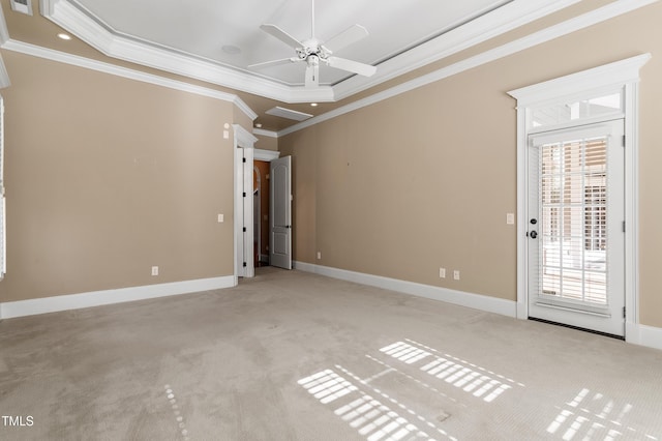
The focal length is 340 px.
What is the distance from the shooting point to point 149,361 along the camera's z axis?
2.69m

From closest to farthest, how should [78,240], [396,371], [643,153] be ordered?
[396,371] < [643,153] < [78,240]

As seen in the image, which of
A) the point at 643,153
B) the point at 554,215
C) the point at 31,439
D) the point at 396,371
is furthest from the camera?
the point at 554,215

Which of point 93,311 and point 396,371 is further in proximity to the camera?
point 93,311

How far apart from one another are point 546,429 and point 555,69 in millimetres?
3366

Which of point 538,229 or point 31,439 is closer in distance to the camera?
point 31,439

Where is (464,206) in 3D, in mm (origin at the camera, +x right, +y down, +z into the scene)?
(1696, -177, 4355)

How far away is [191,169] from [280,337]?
126 inches

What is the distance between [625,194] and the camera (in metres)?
3.12

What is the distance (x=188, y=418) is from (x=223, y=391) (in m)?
0.32

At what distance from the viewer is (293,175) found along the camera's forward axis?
7.40 metres

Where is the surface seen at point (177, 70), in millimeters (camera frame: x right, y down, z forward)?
(-2088, -2031, 4676)

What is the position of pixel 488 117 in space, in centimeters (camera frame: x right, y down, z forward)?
(188, -123, 411)

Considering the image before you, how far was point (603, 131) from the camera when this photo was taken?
10.6ft

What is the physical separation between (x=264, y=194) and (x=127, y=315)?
472 centimetres

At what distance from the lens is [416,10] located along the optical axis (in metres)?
3.59

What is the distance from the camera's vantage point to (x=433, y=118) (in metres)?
4.69

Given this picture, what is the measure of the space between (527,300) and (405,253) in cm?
172

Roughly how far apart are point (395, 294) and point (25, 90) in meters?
5.24

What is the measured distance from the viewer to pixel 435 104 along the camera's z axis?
15.3ft

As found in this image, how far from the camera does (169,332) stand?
11.0ft

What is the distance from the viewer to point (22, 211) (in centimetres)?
396

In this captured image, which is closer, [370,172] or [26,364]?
[26,364]
